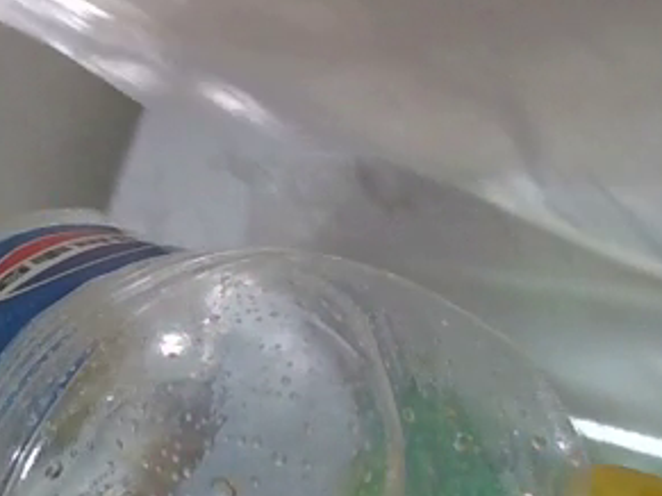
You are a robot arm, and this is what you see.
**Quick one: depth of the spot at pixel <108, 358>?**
Approximately 9.8 cm.

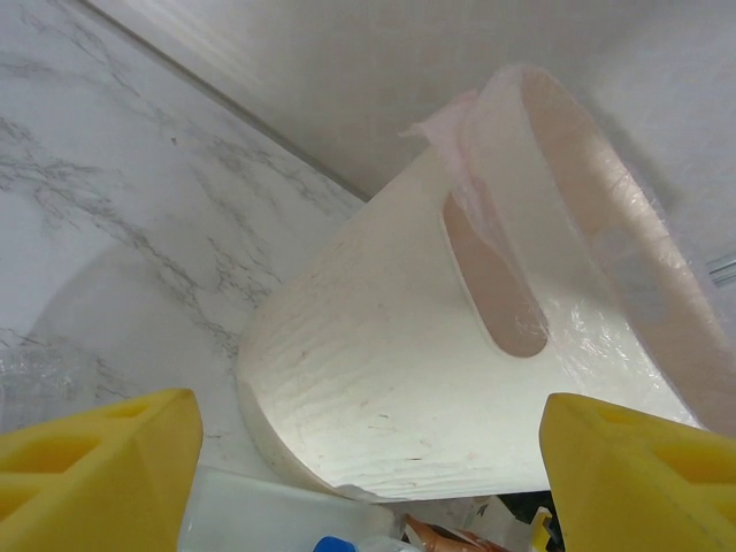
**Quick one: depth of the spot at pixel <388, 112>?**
Approximately 56.1 cm.

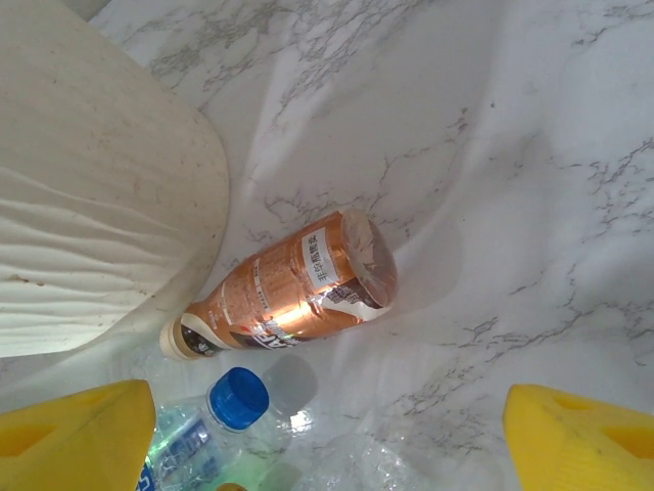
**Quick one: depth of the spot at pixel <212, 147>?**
Approximately 30.3 cm.

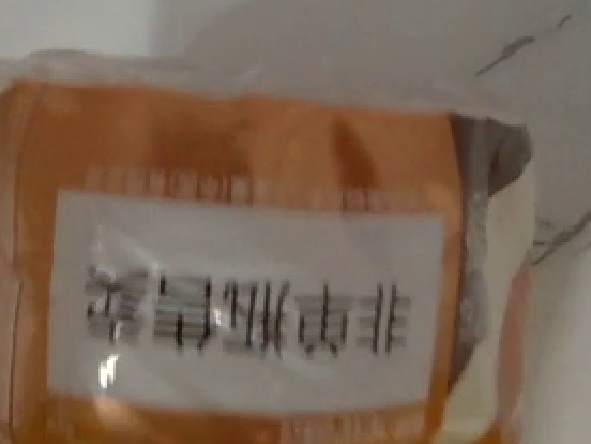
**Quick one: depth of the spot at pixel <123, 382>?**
Approximately 6.8 cm.

